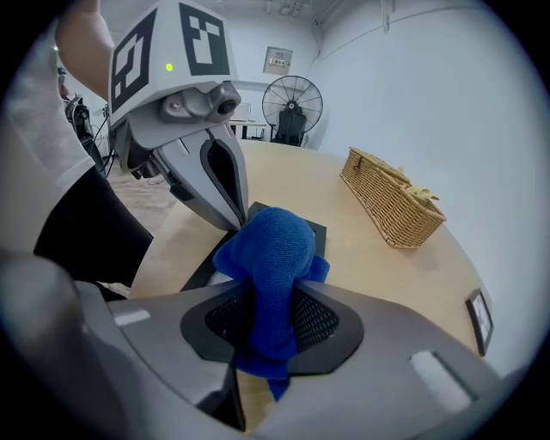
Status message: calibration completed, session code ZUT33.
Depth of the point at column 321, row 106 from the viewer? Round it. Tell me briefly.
The point at column 321, row 106 sits about 148 cm away.
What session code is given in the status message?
ZUT33
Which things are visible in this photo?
Grippers, blue cloth, table, wicker basket, fan, picture frame, person
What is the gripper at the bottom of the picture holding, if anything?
A blue cloth
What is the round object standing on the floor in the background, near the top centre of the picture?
A black fan
